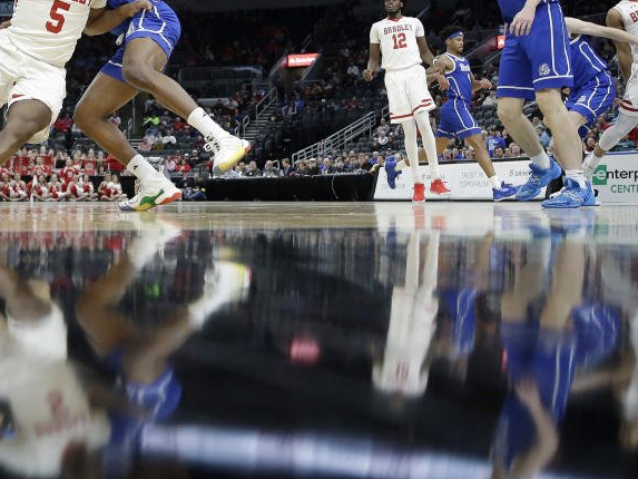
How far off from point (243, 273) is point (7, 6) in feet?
104

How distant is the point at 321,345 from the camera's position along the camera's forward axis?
1.59 ft

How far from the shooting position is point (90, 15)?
374 centimetres

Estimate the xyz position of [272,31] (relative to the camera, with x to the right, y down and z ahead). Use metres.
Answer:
(-1.73, -7.66, 28.16)

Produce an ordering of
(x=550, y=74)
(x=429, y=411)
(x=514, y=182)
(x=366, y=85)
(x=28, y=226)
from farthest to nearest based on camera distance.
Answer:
(x=366, y=85) > (x=514, y=182) > (x=550, y=74) > (x=28, y=226) > (x=429, y=411)

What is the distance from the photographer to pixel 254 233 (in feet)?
5.85

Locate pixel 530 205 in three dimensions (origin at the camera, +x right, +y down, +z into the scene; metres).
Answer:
(1.35, -0.22, 4.98)

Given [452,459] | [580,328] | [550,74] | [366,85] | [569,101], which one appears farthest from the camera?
[366,85]

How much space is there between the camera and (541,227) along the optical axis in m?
1.98

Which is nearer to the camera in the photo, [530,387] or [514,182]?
[530,387]

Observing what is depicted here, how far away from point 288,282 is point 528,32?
11.4 feet

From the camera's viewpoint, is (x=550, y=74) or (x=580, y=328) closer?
(x=580, y=328)

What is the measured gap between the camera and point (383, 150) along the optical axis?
604 inches

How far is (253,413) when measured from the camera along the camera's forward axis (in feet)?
1.10

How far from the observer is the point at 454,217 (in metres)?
2.77

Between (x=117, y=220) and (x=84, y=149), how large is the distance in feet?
58.1

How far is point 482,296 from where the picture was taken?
2.34ft

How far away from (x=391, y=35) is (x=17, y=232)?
18.1 ft

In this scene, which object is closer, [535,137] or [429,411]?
[429,411]

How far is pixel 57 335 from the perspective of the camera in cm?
50

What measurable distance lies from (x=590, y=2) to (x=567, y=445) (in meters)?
23.7

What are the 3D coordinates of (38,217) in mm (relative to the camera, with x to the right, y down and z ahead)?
(-1001, -78, 2739)

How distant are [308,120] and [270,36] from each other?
9.27 m
